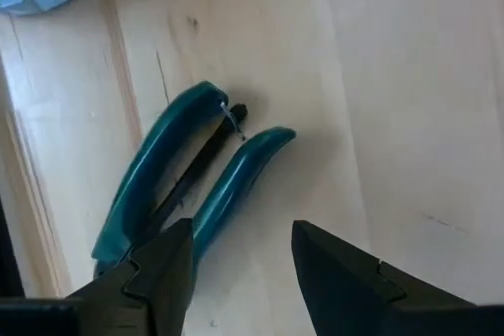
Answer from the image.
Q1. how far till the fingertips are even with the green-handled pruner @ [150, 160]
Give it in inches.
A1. 1.5 in

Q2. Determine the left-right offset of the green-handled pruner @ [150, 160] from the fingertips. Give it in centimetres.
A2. 3.8 cm left

